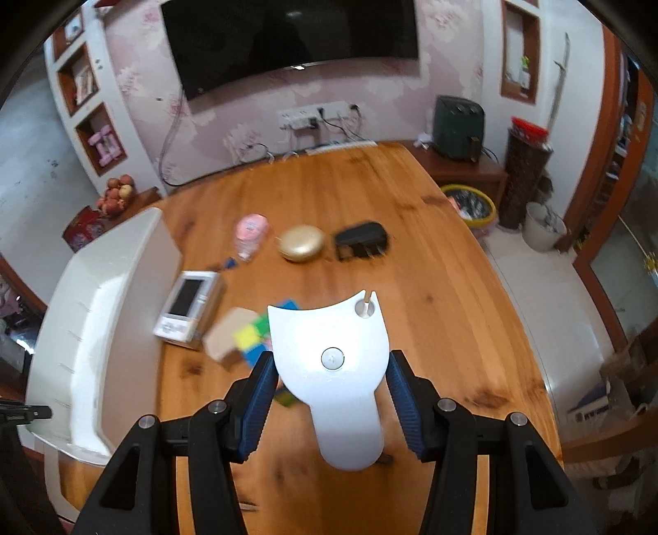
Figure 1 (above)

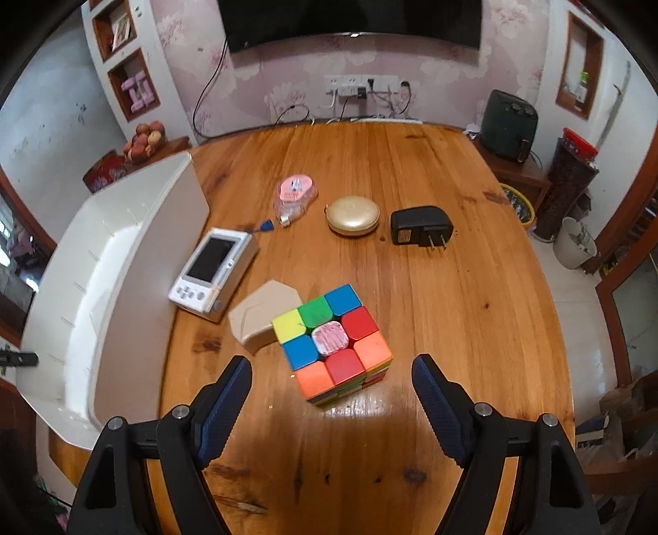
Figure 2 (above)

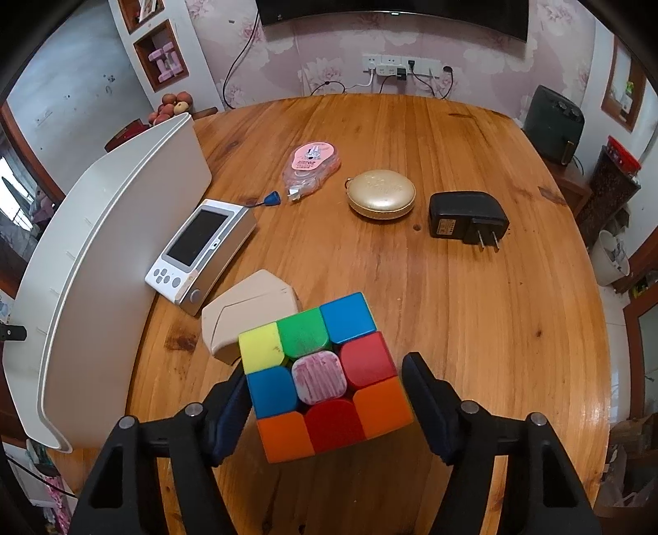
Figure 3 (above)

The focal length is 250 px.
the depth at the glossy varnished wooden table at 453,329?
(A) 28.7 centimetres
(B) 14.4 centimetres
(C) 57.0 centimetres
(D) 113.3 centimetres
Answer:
(B)
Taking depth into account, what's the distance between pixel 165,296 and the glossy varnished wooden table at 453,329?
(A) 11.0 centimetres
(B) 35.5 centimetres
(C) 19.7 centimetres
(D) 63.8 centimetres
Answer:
(C)
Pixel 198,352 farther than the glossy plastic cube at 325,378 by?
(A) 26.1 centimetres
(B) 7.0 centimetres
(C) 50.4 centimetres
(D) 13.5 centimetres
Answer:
(B)
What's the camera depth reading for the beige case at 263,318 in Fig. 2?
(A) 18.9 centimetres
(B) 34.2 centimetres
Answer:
(A)
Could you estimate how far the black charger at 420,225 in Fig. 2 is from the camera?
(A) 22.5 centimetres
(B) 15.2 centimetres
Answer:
(A)
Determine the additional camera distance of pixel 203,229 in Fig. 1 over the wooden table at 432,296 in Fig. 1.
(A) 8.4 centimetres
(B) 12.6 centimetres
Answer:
(B)
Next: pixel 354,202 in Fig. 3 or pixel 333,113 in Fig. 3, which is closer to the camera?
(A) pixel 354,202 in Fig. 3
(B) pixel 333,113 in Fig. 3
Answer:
(A)
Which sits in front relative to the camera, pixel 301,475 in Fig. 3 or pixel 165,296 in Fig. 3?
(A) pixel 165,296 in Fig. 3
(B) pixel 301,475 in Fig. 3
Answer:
(B)
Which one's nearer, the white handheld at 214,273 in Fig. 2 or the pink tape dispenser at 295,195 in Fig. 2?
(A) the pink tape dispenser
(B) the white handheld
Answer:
(B)
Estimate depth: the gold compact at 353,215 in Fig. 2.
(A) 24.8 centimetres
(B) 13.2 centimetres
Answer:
(A)
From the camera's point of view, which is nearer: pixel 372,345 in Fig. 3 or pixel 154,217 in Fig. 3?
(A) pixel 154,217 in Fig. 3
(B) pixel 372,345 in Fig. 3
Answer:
(B)
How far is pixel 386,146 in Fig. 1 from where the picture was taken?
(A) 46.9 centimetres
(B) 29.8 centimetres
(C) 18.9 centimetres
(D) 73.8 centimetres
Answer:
(A)
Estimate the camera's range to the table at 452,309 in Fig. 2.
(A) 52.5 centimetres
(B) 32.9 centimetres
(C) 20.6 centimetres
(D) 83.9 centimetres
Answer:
(C)
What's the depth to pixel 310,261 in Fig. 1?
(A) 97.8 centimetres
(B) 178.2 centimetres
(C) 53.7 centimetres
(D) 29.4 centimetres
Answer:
(D)
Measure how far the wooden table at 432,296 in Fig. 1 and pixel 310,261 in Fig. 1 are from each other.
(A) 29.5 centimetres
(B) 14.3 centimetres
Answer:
(B)
